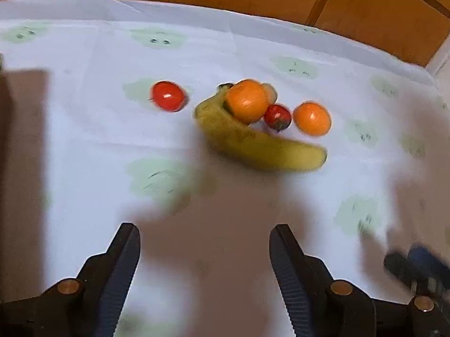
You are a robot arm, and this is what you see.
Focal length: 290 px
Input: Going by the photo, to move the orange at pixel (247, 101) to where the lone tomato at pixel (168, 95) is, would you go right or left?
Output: left
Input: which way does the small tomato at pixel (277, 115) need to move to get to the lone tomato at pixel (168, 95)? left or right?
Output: left
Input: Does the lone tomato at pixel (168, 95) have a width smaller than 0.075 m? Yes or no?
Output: yes
